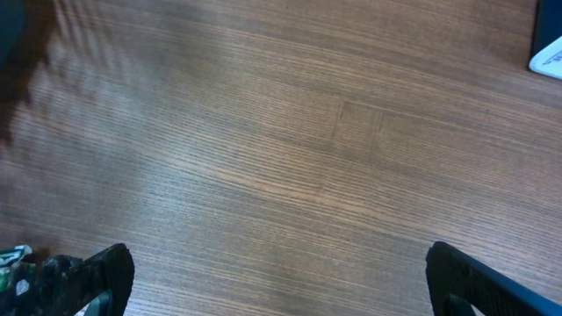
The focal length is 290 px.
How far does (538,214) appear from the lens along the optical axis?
0.247m

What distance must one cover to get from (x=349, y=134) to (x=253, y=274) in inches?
5.58

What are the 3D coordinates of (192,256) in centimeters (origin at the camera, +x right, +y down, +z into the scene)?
(-7.1, 7.8, 22.7)

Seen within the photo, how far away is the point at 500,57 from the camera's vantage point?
0.891ft

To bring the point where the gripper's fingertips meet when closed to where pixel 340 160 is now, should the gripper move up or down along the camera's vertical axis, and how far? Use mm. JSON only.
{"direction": "up", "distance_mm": 32}

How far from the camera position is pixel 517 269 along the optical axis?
23.8 centimetres

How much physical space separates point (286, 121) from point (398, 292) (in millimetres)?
169

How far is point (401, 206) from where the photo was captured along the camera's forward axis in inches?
9.54

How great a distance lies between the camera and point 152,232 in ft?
0.749

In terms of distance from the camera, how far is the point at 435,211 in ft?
0.798

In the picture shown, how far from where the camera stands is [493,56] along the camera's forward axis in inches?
10.68

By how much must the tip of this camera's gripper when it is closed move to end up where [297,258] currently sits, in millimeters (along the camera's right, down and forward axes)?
(14, 47, 135)

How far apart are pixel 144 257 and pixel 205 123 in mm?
119

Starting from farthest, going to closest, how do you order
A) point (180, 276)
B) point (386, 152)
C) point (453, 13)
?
1. point (453, 13)
2. point (386, 152)
3. point (180, 276)

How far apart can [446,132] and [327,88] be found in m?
0.115

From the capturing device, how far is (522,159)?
255 mm

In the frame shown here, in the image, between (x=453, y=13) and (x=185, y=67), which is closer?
(x=185, y=67)

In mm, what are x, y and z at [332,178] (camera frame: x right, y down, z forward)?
(43, 17, 243)

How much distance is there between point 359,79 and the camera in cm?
26.0

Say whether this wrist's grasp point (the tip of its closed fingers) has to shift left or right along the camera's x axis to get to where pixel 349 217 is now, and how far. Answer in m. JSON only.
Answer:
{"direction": "right", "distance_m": 0.057}

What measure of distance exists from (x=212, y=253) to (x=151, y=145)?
10.4 cm

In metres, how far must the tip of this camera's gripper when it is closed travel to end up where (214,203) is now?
0.150

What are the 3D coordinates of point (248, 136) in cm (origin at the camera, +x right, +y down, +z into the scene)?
(-2.9, -1.9, 24.6)

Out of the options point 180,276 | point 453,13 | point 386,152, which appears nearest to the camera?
point 180,276

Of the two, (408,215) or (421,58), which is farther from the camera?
(421,58)
